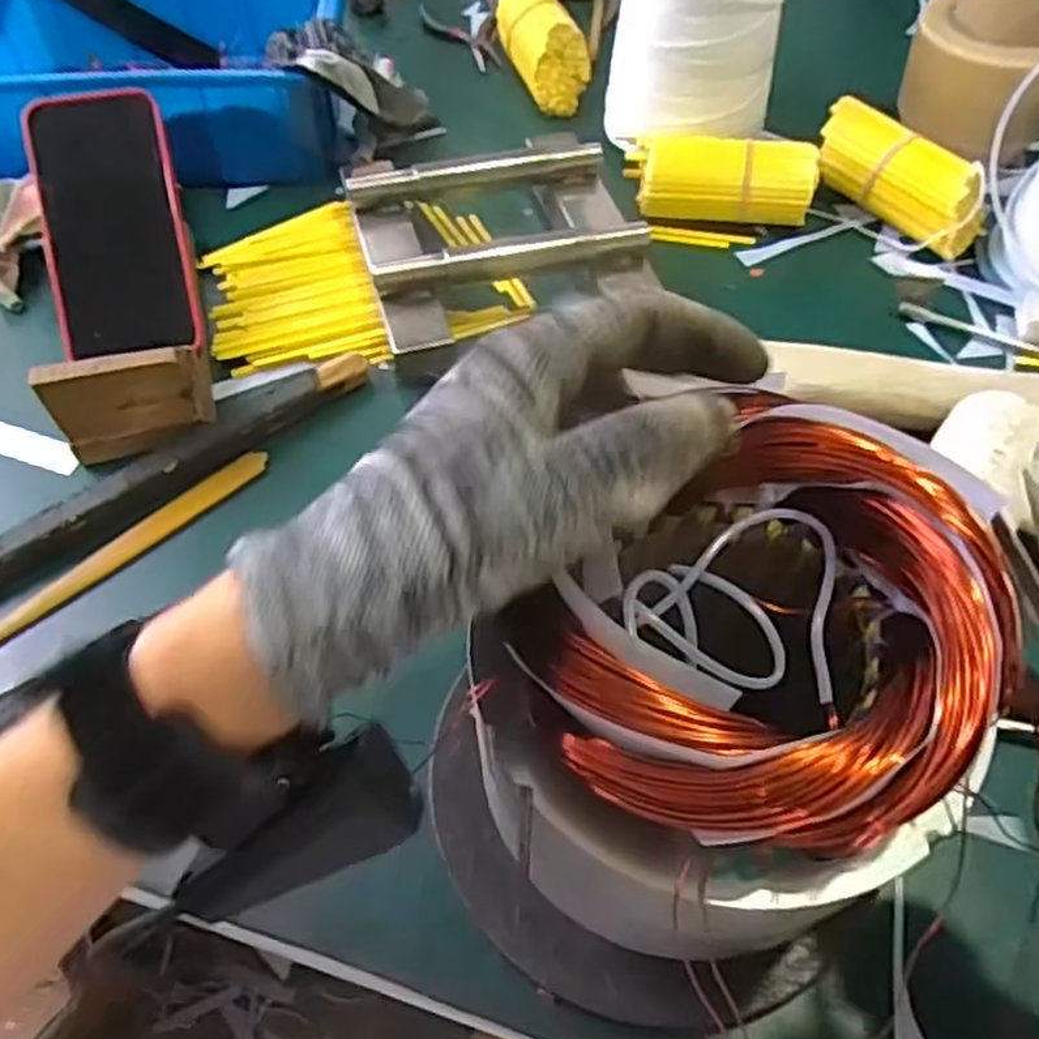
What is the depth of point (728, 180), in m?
0.576
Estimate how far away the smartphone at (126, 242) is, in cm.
52.2
